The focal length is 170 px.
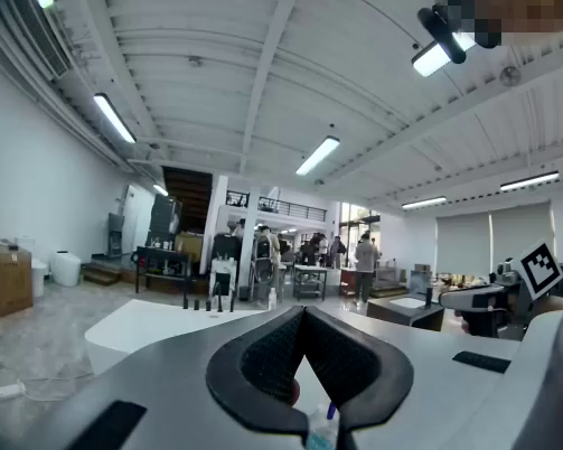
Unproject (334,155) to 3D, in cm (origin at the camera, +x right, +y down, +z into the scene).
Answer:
(92.2, -125.2, 277.1)

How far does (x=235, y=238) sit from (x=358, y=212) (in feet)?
15.481

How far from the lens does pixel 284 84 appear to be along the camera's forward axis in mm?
1511

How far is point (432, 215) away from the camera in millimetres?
4141

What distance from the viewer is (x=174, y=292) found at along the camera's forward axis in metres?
2.969

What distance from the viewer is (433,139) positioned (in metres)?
1.665

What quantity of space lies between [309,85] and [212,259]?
354.9 centimetres

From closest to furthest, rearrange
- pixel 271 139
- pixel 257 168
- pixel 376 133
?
pixel 376 133 → pixel 271 139 → pixel 257 168

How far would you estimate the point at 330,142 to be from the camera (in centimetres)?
196.3

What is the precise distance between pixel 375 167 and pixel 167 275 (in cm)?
450.2

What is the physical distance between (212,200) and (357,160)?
312.7cm

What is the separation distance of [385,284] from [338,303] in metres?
2.400

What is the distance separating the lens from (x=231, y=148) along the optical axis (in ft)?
9.717

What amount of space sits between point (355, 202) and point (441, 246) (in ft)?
10.525

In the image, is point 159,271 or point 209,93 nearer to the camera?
point 209,93

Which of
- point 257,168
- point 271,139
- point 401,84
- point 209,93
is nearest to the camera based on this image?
point 401,84

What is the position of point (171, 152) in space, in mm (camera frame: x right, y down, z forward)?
(-2428, -1561, 3231)

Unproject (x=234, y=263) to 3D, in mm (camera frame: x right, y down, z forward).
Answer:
(-883, 722, 3091)

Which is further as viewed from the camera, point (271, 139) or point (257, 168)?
point (257, 168)

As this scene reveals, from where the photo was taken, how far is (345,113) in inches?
69.70

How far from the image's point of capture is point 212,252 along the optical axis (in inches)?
141.82

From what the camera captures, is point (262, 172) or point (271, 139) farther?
point (262, 172)

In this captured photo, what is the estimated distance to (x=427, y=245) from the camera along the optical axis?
4.276 metres
